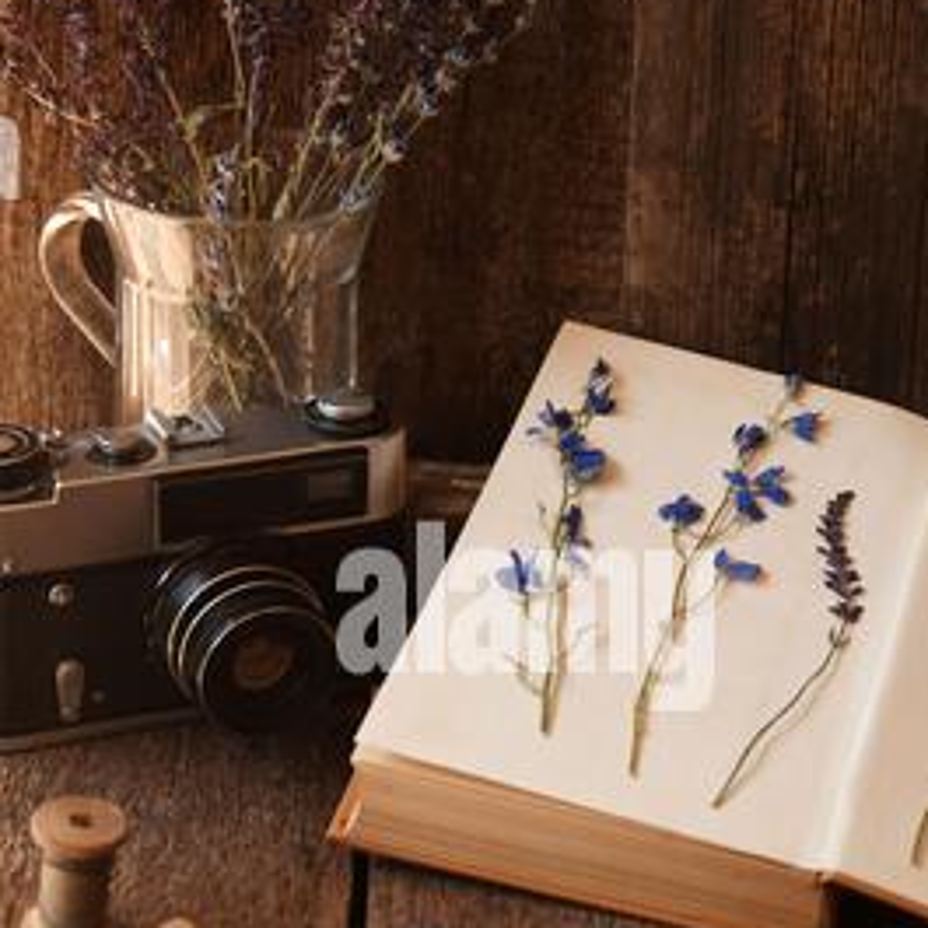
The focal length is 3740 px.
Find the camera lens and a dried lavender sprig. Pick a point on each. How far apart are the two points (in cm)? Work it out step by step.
Camera lens: at (246, 639), depth ≈ 108.6 cm
Dried lavender sprig: at (835, 639), depth ≈ 110.3 cm
Offset in the image plane ≈ 17.2 cm
Depth offset = 110.3 - 108.6 = 1.7 cm
Distance = sqrt(offset in the image plane^2 + depth offset^2) = sqrt(17.2^2 + 1.7^2) = 17.3 cm
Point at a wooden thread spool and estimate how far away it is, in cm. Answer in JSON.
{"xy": [75, 877], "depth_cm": 101.8}
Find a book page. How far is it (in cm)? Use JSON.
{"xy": [621, 628], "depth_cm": 110.2}
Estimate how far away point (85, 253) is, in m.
1.231
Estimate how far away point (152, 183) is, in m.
1.175
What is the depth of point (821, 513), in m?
1.142
